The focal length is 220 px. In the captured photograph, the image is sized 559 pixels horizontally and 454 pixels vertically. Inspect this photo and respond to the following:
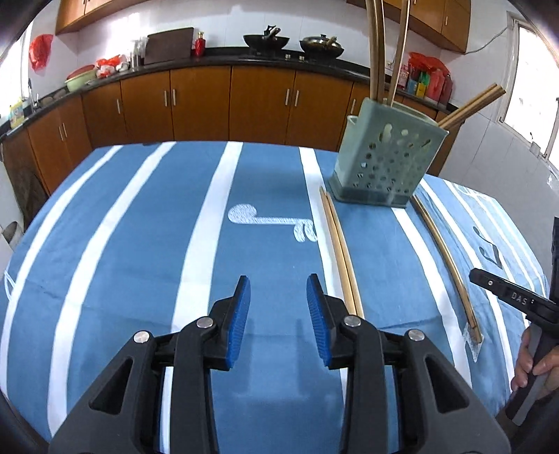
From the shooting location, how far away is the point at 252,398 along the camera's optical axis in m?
0.11

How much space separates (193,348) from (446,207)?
0.46 meters

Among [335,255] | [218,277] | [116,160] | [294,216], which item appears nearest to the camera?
[218,277]

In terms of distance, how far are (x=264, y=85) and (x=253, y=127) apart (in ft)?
0.96

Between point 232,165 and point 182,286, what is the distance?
0.670 ft

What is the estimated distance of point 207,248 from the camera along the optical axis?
19.9 cm

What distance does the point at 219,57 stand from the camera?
3.515 ft

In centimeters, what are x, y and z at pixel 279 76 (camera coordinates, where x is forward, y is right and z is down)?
(103.3, 0.5, -87.5)

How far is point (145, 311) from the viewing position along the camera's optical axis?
14.4 cm

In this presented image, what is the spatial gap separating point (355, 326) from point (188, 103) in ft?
4.59

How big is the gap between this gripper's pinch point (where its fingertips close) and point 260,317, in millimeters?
49

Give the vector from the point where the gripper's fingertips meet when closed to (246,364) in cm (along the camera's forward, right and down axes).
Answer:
(0.0, -2.3, 6.4)

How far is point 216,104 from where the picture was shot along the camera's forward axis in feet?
3.67

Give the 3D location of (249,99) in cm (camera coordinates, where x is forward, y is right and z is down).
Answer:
(111.8, -17.4, -76.2)

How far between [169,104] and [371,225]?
1.35 m

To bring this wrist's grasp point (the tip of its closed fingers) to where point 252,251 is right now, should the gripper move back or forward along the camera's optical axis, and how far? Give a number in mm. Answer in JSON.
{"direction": "forward", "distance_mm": 74}

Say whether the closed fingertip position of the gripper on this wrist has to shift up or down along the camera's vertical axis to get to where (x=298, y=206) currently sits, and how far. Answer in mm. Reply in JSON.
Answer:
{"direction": "up", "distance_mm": 59}

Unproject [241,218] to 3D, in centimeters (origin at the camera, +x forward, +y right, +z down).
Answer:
(23.4, -4.0, -0.9)

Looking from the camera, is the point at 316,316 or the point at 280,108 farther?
the point at 280,108

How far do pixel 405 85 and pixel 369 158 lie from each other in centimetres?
197.5

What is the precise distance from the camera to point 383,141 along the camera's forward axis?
214 mm

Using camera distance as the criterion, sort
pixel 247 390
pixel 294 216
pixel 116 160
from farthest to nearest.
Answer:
pixel 116 160 > pixel 294 216 > pixel 247 390

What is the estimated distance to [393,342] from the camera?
0.06 m

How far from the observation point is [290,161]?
339 millimetres

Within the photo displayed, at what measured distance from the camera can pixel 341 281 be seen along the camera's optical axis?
192mm

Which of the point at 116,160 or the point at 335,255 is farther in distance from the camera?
the point at 116,160

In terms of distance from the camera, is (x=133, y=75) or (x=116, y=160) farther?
(x=133, y=75)
